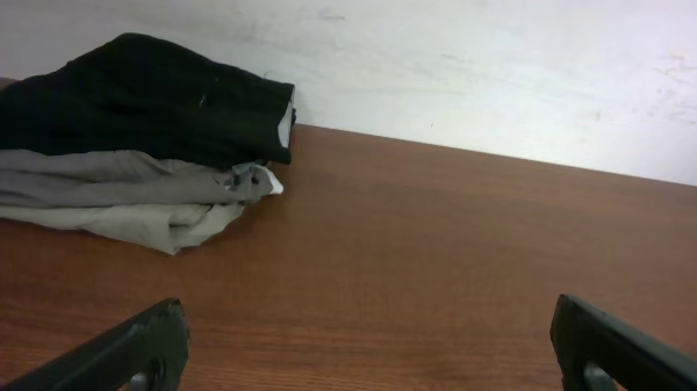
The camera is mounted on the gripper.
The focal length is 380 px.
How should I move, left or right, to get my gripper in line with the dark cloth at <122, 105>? left
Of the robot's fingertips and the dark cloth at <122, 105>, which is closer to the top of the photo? the dark cloth at <122, 105>
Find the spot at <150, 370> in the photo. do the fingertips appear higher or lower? higher
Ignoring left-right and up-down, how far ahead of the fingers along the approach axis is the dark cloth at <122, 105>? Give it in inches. approximately 11in
